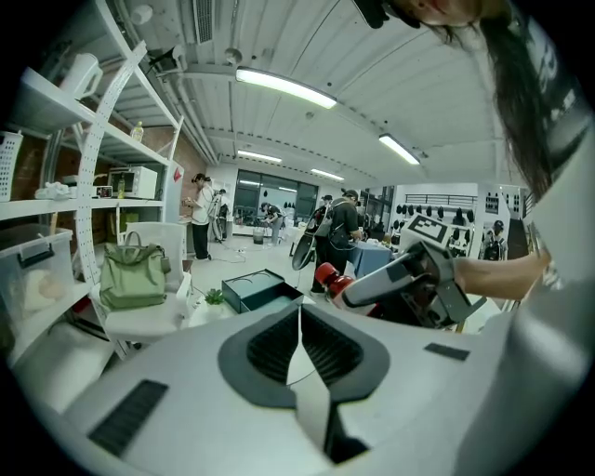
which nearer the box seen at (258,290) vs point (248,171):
The box seen at (258,290).
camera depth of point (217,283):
1.70m.
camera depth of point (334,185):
4.89m.
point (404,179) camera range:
3.36m.
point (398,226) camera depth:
3.36m.
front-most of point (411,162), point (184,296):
Point (184,296).
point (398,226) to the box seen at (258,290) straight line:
4.08m.
